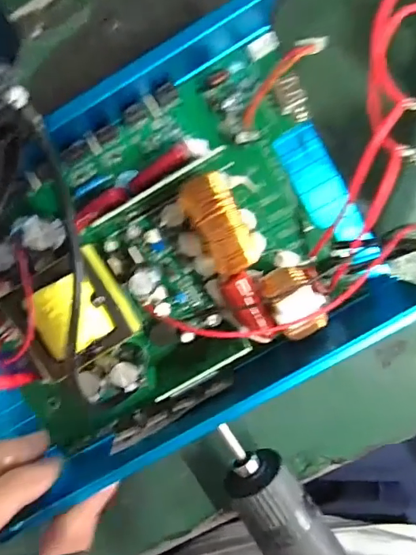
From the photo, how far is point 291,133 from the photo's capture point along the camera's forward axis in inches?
8.78

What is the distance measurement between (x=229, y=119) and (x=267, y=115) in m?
0.017

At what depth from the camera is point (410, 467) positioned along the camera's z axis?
42.1 cm

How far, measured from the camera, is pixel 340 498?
0.416 m

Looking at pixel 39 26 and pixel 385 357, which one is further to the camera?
pixel 385 357

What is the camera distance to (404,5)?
0.181 meters

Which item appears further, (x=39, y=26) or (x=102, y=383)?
(x=39, y=26)

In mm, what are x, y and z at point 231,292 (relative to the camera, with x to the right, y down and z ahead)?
(9, 6, 199)

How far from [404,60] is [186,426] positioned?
0.203 m

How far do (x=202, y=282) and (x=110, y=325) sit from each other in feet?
0.167

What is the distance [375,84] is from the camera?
186 millimetres

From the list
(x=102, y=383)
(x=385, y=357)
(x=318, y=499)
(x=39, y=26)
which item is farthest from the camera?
(x=318, y=499)

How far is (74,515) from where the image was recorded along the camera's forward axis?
0.197 metres

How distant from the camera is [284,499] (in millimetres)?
218

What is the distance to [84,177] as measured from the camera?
21.0 centimetres

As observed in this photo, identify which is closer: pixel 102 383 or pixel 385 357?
pixel 102 383

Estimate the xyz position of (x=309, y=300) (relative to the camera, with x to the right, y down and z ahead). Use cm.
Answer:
(4.0, 0.9, 19.5)

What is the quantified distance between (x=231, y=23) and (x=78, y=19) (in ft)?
0.244

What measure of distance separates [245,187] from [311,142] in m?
0.038

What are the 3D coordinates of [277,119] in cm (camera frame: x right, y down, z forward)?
(3.0, -7.1, 21.2)

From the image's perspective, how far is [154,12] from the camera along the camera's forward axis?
0.220 meters

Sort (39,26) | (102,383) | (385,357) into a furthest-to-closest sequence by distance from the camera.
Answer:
(385,357), (39,26), (102,383)
